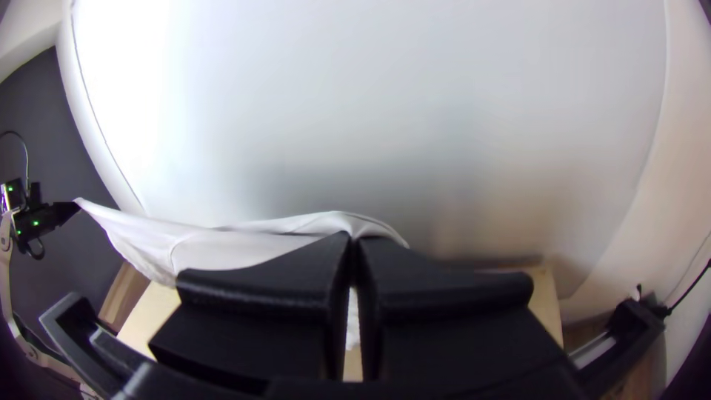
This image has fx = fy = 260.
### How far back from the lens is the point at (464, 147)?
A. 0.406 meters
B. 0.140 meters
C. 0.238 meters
A

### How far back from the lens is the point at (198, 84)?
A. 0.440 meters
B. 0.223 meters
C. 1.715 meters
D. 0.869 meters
A

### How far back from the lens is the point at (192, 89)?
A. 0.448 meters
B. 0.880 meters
A

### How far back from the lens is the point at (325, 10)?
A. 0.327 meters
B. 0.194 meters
A

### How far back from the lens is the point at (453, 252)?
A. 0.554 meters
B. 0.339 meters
A

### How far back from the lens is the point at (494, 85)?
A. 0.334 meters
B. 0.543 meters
A

